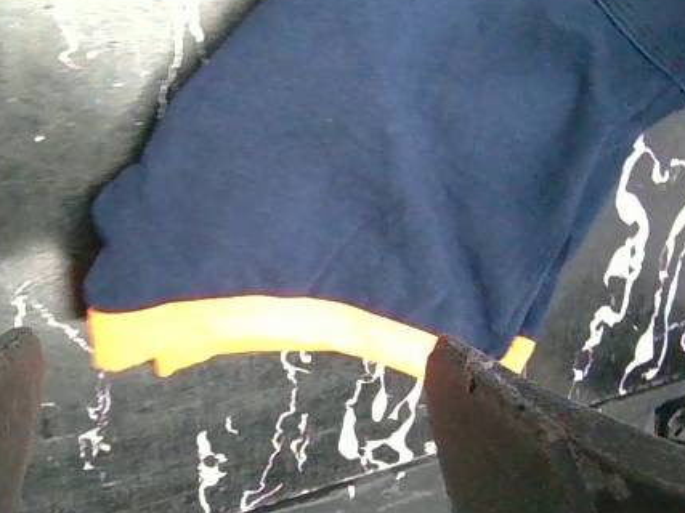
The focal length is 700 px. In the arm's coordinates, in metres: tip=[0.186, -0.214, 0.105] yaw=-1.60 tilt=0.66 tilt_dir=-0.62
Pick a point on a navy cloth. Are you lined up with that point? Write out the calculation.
Navy cloth: at (376, 170)
Going straight down, the gripper lands at: (139, 248)
Gap right in the image ~ 0.085 m
Gap up in the image ~ 0.017 m
Image right, in the arm's axes = (cos(yaw), sin(yaw)) = (cos(-1.60), sin(-1.60)) = (-0.029, -1.000)
Image up, in the arm's axes = (-sin(yaw), cos(yaw)) = (1.000, -0.029)
Move = gap right * image right + gap up * image up = 0.085 * (-0.029, -1.000) + 0.017 * (1.000, -0.029) = (0.015, -0.085) m
Target = tip + move = (0.186, -0.214) + (0.015, -0.085) = (0.201, -0.299) m
Length of the move = sqrt(0.015**2 + (-0.085)**2) = 0.086 m
Lined up (within 0.02 m)? 0.086 >= 0.02, so no
